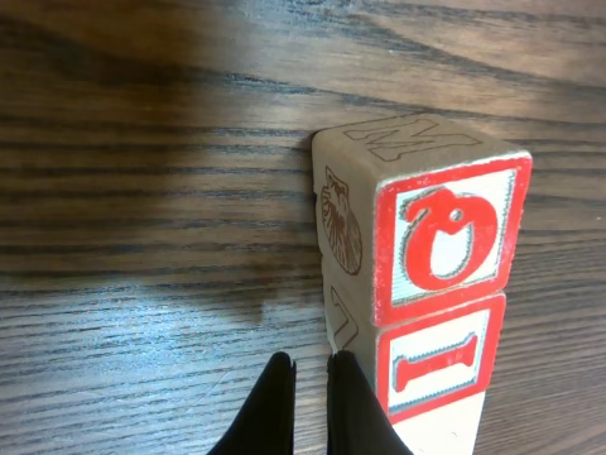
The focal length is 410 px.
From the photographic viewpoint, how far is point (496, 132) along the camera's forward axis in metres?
0.101

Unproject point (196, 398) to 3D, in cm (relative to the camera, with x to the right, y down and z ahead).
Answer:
(-2.9, 4.6, 11.0)

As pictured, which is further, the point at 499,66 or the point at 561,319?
the point at 561,319

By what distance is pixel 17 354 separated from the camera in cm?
8.8

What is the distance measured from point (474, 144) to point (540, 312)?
0.322 ft

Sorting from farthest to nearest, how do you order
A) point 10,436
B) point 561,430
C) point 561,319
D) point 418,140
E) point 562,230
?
point 561,430, point 561,319, point 562,230, point 10,436, point 418,140

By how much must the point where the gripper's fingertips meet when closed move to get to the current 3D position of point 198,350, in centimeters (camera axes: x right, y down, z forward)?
(-2.6, -0.3, 0.8)

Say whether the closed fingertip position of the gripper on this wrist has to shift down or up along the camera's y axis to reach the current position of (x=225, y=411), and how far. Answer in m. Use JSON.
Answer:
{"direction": "down", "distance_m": 0.018}

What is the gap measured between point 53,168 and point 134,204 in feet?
0.050

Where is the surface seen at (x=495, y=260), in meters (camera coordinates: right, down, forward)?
(0.037, 0.006, 0.078)

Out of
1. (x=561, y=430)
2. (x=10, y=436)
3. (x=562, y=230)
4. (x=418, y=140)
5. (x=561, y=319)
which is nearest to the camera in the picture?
(x=418, y=140)

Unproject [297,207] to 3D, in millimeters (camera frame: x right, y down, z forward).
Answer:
(-1, -4, 93)

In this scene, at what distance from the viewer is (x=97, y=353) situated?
94 mm

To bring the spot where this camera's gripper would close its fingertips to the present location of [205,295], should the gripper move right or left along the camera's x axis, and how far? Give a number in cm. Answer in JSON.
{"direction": "left", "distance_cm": 2.3}

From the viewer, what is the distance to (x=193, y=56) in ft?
0.240

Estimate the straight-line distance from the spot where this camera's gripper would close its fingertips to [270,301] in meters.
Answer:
0.019

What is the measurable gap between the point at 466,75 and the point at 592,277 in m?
0.098

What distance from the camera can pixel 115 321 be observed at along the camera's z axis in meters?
0.092

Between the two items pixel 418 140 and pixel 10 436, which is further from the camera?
pixel 10 436

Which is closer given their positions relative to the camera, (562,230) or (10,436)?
(10,436)

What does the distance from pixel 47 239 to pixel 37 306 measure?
1.6 centimetres

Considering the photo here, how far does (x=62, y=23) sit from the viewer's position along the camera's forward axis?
0.065 metres

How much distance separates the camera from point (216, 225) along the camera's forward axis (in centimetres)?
8.9

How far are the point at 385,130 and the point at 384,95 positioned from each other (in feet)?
0.035

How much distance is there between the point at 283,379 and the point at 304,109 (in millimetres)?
54

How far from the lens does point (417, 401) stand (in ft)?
0.292

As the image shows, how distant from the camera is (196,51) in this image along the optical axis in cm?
7.3
